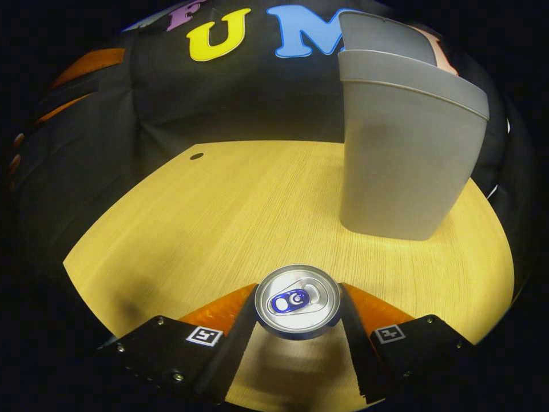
Operator: Compare the spot at (199, 241) with the pop can near (298, 300): which one is closer to the camera?
Robot: That would be the pop can near (298, 300).
Operator: Could you estimate how far the spot at (231, 286) is from the camera? A rough figure will do.
Robot: 9 inches or so.
Operator: Judging from the image, how far is the worktop near (235, 212) from the garbage bin near (404, 154)? A rough figure will do.
Robot: Just about 12 inches.
Operator: Identify the one closer to the camera: the worktop near (235, 212) or the garbage bin near (404, 154).
Robot: The garbage bin is closest.
